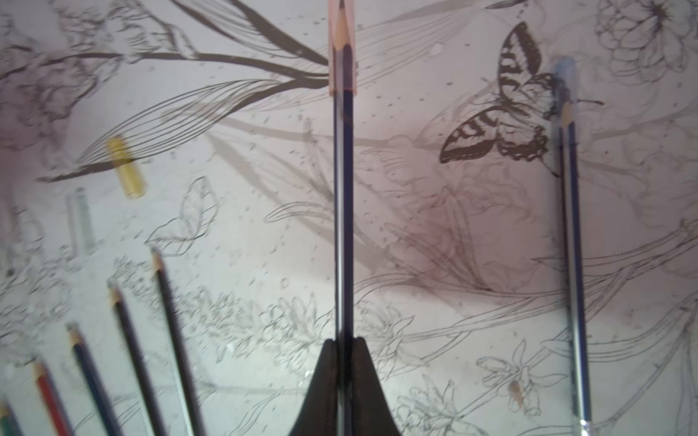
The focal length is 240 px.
Q: Can you tell me which is farther away, pixel (283, 400) or pixel (571, 348)?
A: pixel (283, 400)
Q: Along the viewing direction, how far away is pixel (521, 263)? [cm]
A: 14.5
Q: Estimate how far from the lens pixel (285, 18) is. [cm]
A: 17.6
Q: how far away is pixel (148, 269) from the camera in this shot
[cm]
A: 18.4
